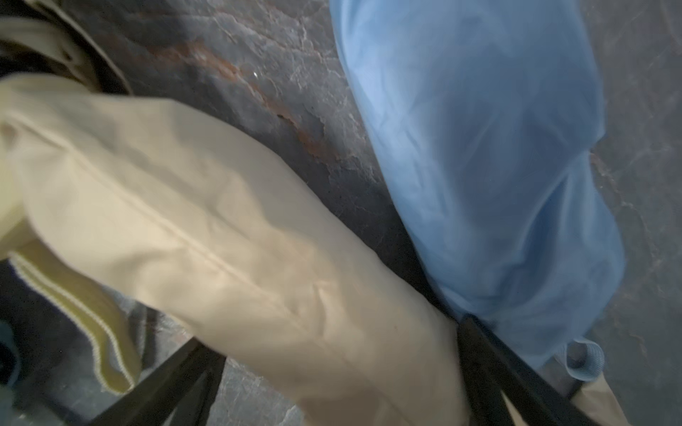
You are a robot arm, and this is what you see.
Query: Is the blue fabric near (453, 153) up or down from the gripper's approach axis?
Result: Up
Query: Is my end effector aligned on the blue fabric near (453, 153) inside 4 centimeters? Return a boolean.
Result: False
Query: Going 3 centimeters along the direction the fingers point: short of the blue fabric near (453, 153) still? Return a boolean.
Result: False
